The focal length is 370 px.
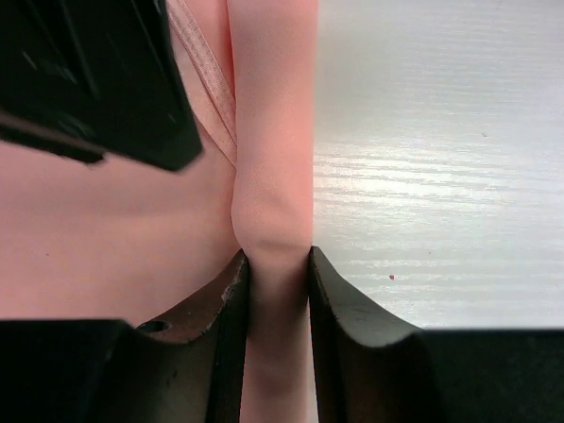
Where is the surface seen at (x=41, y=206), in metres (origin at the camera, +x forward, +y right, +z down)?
(0.157, -0.103, -0.002)

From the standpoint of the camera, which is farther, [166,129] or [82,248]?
[82,248]

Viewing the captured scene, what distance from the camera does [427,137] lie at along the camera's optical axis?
155 mm

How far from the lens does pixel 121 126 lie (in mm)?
80

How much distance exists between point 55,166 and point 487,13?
0.20m

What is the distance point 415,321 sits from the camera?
0.495 ft

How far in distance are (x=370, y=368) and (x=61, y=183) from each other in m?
0.16

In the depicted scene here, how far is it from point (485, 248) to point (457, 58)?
3.22 inches

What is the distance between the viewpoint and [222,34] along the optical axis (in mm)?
153

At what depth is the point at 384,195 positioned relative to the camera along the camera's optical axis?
15.4cm

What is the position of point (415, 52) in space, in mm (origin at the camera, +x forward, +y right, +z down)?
(158, 57, -68)

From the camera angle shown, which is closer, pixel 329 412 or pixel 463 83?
pixel 329 412

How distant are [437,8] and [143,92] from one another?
0.14 metres

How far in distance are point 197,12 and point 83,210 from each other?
0.315ft

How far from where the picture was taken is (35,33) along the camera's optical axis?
0.210ft

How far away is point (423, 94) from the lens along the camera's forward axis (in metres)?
0.16

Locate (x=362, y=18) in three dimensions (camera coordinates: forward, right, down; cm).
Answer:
(15.9, 3.5, -8.4)

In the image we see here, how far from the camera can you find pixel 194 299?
0.09 metres

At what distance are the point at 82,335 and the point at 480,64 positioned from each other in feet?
0.58

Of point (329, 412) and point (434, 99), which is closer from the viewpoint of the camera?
point (329, 412)

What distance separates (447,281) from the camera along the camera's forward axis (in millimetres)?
151
